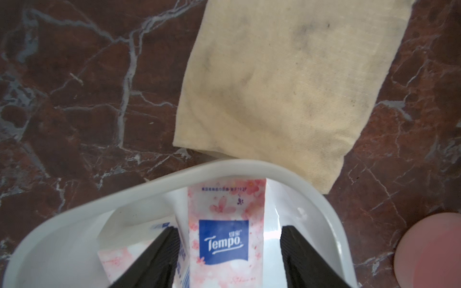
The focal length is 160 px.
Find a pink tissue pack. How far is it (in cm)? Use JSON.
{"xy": [226, 202], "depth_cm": 10.4}
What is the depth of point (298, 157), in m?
0.126
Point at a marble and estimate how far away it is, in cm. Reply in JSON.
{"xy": [93, 59], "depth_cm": 12.3}
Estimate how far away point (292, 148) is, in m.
0.125
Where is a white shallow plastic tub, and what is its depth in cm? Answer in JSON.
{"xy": [55, 259], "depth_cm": 8.7}
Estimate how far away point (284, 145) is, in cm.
12.5
